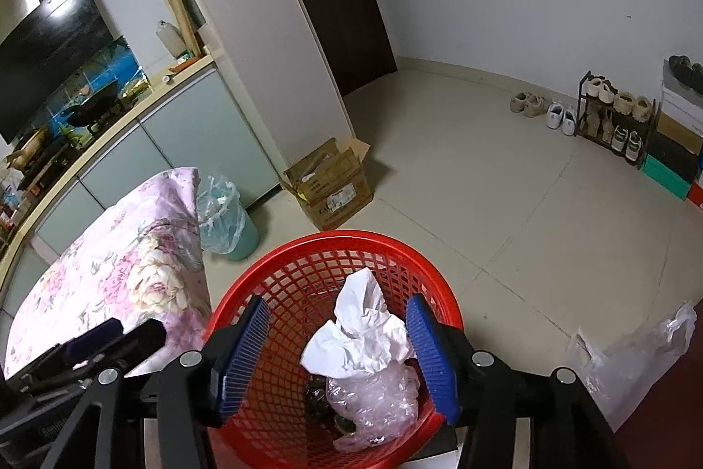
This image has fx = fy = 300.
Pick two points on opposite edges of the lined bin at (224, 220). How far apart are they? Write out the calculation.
Real size ≈ 37.0 cm
Edge pixels: (222, 175), (233, 261)
Apparent size = √((233 - 222)² + (261 - 175)²) = 87 px
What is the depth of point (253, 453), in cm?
15.7
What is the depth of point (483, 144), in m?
1.249
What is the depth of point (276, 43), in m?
0.856
